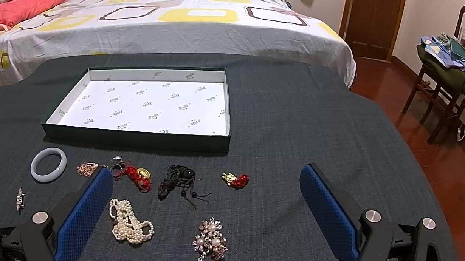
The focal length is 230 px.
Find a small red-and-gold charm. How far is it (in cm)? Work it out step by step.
Location: (236, 179)
Opposite edges: (223, 180), (248, 182)
Apparent size = √((248 - 223)² + (182 - 180)²) = 25 px
Physical size ≈ 3.3 cm
Distance from the camera = focal length × physical size / apparent size = 230 × 3.3 / 25 = 30.4 cm
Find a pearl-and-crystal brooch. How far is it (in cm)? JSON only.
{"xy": [211, 241], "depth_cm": 21.3}
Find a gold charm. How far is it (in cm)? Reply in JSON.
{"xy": [137, 177], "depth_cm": 28.8}
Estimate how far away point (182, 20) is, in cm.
67.0
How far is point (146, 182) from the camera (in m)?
0.288
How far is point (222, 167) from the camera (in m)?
0.320
